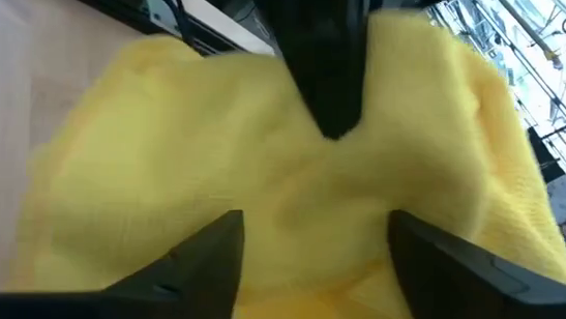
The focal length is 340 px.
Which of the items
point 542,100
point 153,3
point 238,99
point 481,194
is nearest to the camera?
point 481,194

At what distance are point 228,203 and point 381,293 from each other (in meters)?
0.06

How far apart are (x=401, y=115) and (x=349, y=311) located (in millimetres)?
62

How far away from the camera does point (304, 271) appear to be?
105 mm

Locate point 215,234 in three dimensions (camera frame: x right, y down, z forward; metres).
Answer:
(-0.017, 0.019, 0.083)

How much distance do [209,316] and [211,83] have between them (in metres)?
0.08

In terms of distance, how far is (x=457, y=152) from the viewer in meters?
0.09

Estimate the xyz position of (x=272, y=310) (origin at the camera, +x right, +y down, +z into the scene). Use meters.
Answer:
(-0.003, 0.050, 0.110)

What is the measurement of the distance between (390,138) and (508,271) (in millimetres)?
44

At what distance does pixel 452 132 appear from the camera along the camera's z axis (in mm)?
93

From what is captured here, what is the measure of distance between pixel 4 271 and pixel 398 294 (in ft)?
0.73

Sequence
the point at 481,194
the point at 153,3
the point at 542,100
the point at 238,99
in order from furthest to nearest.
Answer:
the point at 542,100 → the point at 153,3 → the point at 238,99 → the point at 481,194

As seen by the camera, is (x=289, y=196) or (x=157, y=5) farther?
(x=157, y=5)

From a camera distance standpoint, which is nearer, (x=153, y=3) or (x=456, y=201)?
(x=456, y=201)

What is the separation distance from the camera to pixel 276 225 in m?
0.11

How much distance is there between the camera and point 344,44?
10.6 cm

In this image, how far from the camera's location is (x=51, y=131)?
25.9 cm

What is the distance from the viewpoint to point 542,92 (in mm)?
3491

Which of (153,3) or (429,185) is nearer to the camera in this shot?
(429,185)

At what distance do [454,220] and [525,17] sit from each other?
4700 mm

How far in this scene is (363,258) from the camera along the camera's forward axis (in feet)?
0.34

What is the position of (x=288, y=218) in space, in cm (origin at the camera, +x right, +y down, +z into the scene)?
(0.2, 1.9, 10.8)

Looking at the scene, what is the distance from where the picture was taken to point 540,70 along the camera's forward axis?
3530 mm
